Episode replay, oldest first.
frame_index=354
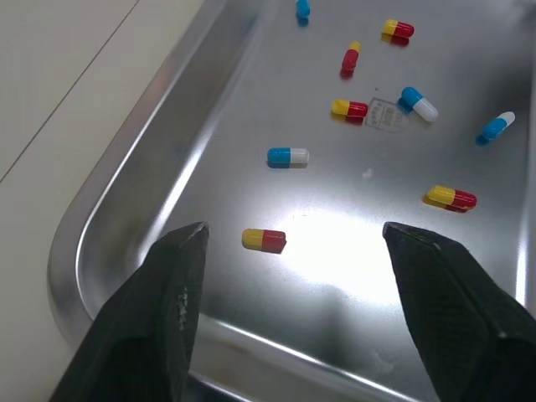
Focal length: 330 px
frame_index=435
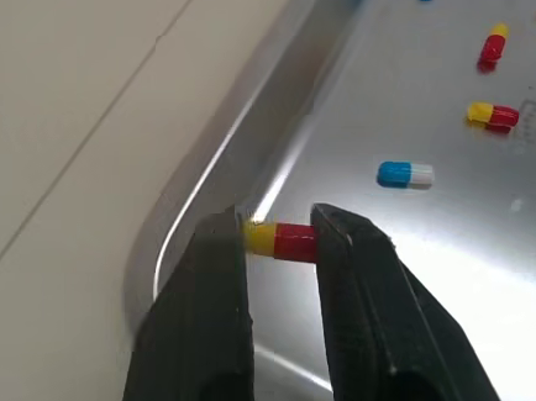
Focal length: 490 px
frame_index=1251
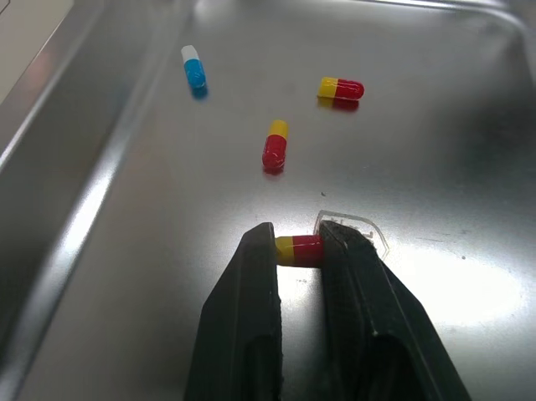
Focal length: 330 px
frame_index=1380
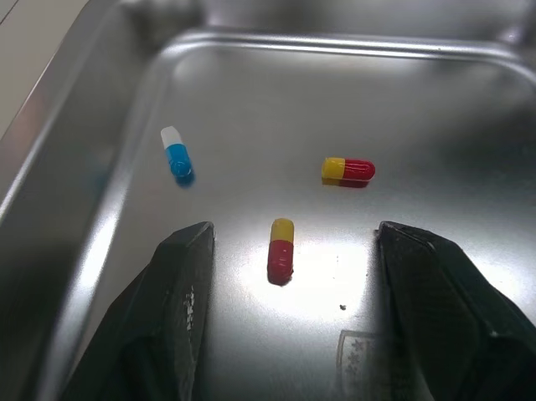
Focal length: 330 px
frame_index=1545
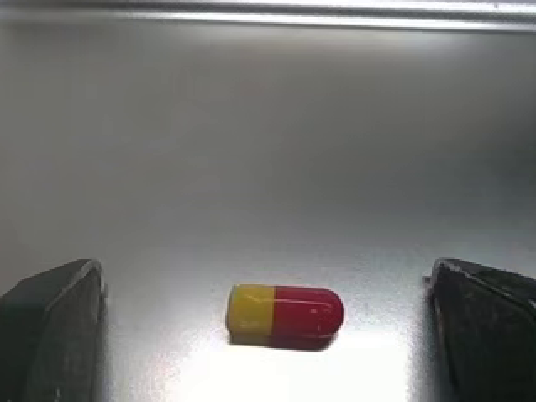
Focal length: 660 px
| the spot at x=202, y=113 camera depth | 0.12 m |
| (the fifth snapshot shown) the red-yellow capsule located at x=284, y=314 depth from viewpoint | 0.10 m |
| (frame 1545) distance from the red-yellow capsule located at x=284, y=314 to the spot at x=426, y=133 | 0.05 m |
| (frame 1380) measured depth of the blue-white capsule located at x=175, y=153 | 0.11 m |
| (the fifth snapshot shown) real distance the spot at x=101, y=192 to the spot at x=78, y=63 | 0.03 m |
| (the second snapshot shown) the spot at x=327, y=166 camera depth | 0.19 m |
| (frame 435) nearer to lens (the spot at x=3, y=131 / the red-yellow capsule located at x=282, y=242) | the red-yellow capsule located at x=282, y=242 |
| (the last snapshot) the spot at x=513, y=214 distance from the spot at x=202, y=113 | 0.06 m |
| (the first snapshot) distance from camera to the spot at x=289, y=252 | 0.14 m |
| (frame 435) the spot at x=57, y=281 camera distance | 0.18 m |
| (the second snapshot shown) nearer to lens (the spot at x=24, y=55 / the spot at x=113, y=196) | the spot at x=113, y=196 |
